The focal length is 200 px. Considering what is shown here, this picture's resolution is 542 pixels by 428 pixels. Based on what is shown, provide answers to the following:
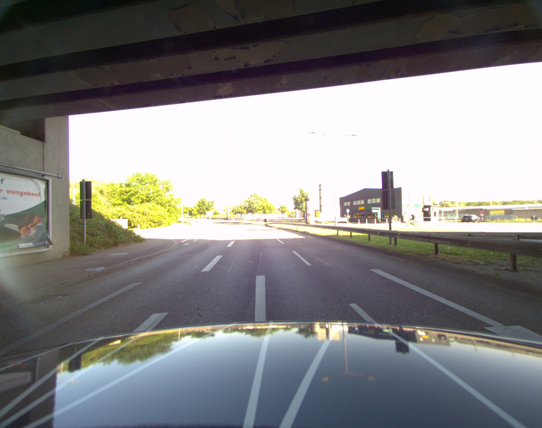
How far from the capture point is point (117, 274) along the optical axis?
6.96 meters

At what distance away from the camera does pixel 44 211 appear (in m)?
7.44

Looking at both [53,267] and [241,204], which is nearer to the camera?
[53,267]

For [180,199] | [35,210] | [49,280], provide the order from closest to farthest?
[49,280] → [35,210] → [180,199]

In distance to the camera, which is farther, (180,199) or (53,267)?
(180,199)

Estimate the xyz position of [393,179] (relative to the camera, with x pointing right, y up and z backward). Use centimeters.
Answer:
(576, 160, -958)

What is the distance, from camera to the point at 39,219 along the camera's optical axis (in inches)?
287

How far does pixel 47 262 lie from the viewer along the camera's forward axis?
7600 mm

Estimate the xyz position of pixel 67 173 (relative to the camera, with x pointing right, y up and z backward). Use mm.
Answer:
(-8435, 1691, -8517)

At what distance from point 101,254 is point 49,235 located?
2.54 metres

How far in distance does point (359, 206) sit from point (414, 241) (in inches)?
1862

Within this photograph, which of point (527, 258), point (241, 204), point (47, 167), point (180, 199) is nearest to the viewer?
point (527, 258)

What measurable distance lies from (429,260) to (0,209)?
1352cm

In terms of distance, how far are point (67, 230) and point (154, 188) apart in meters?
48.1

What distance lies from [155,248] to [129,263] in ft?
14.4

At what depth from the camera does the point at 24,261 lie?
6911mm

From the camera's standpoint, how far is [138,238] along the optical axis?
14505 mm

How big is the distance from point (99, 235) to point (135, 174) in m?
55.5

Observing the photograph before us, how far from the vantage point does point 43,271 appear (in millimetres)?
6693

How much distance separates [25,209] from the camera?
22.8 feet

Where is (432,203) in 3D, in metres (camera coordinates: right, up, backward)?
(35.81, 2.36, -44.92)

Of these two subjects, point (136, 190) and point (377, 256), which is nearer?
point (377, 256)

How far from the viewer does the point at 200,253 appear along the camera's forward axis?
35.2 feet
